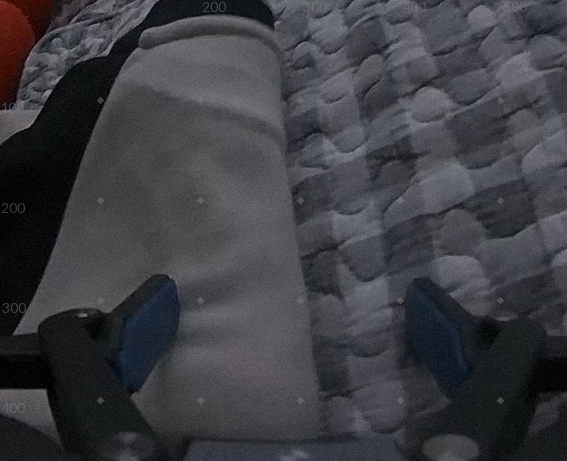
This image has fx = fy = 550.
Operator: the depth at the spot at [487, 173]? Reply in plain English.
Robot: It's 6.6 inches away.
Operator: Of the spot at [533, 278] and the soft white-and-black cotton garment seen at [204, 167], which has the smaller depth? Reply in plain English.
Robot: It's the spot at [533, 278].
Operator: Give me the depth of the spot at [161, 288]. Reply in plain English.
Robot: Looks like 5.1 inches.
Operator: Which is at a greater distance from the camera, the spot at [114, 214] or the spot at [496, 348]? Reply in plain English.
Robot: The spot at [114, 214] is the farther one.
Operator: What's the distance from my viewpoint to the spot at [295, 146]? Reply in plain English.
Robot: About 8.6 inches.
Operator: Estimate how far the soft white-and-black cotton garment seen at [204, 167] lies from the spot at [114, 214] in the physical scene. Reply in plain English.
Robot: Approximately 1.8 inches.
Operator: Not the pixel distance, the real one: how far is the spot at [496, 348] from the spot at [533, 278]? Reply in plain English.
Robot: The distance is about 2.9 inches.
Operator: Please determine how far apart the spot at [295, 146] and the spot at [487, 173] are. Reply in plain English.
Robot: 3.2 inches
